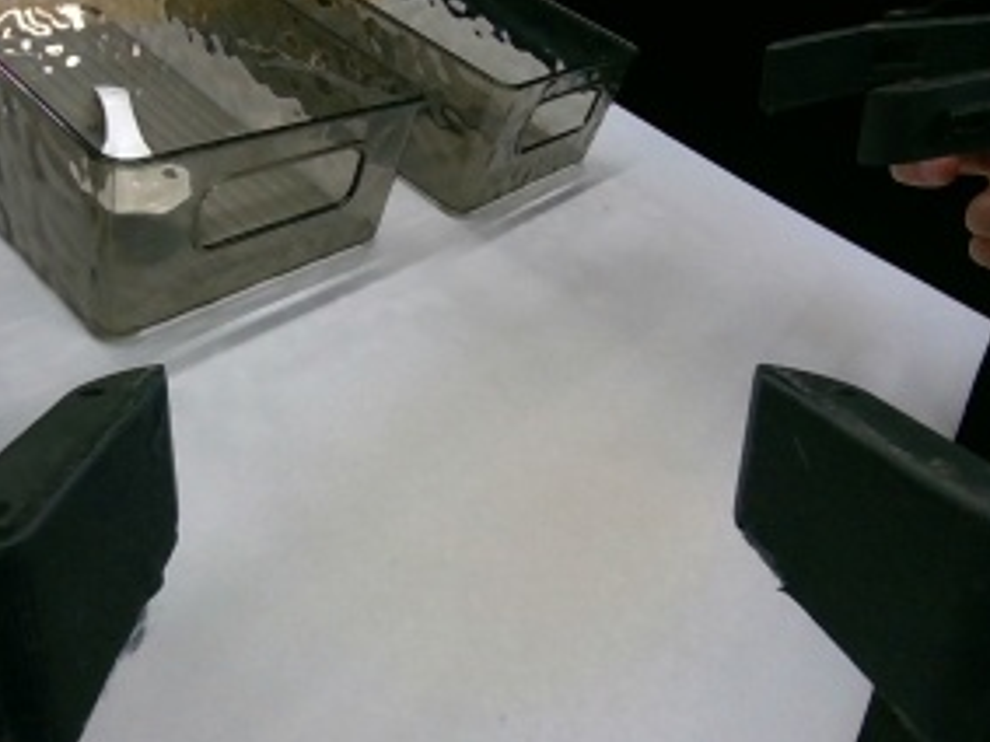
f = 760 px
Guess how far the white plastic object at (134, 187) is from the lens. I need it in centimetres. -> 23.4 centimetres
